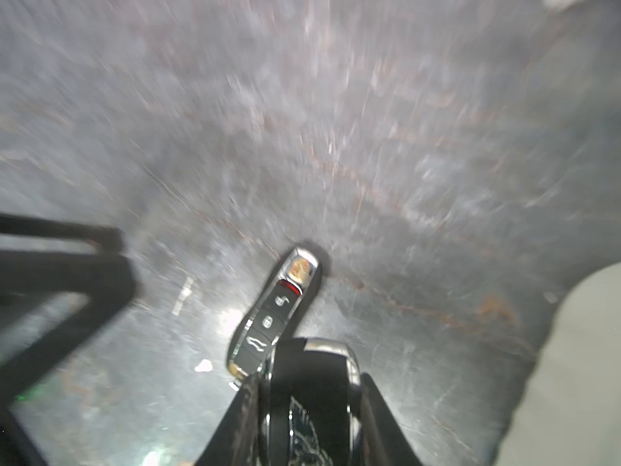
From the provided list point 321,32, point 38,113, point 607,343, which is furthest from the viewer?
point 38,113

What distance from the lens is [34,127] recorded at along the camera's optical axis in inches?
8.20

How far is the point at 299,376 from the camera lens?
3.18 inches

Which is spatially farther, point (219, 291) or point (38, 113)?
point (38, 113)

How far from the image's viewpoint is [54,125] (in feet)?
0.669

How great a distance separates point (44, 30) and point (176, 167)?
0.175 metres

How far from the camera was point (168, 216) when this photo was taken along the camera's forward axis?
7.02 inches

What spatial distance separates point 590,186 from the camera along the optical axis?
131mm

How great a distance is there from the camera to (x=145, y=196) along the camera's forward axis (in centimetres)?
18.3

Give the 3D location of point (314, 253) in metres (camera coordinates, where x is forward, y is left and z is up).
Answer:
(0.156, -0.002, -0.012)

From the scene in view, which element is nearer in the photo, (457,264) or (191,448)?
(457,264)

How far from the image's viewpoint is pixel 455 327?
139mm

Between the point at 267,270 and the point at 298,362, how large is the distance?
0.279ft

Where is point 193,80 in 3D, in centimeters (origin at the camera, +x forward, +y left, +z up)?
(18.1, 8.2, 10.0)

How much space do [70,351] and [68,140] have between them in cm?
20.0

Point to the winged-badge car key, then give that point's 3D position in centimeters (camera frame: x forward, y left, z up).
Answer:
(312, 407), at (7.9, 0.0, -5.0)

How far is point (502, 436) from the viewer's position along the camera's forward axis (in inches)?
5.20

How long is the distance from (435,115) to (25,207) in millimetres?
308
